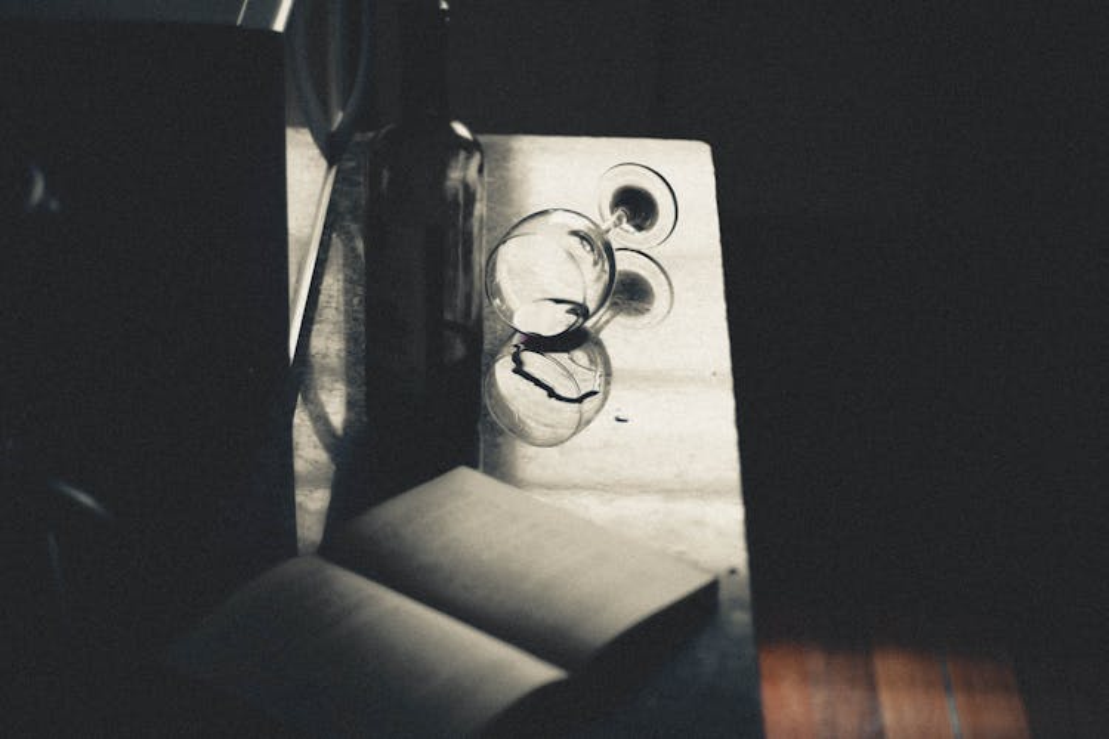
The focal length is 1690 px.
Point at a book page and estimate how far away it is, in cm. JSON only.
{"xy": [515, 565], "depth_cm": 93.6}
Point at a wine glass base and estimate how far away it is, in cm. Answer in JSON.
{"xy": [638, 206], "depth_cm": 133.2}
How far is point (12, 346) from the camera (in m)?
0.852
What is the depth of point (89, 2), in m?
1.002
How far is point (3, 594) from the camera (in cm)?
85.9
